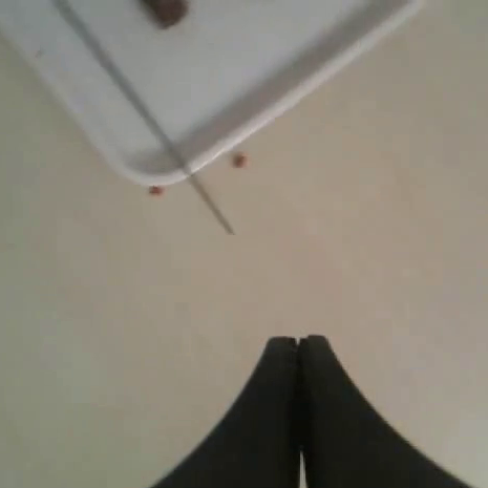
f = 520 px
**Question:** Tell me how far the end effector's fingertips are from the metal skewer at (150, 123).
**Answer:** Roughly 8.4 inches.

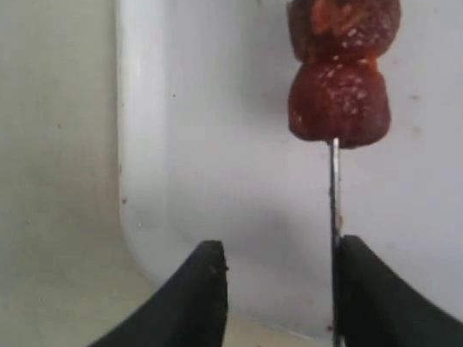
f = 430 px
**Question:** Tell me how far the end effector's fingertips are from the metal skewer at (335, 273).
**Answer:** Roughly 0.6 inches.

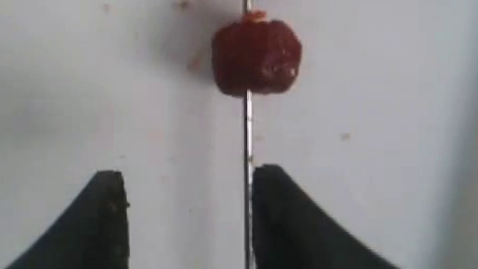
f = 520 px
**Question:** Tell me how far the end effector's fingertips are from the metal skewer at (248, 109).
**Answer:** Roughly 1.7 inches.

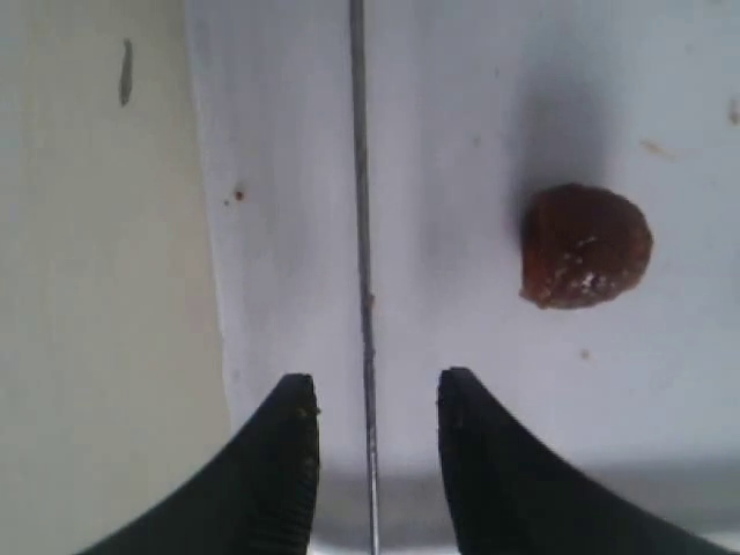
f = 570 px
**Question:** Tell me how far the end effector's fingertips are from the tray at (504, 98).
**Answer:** Roughly 2.9 inches.

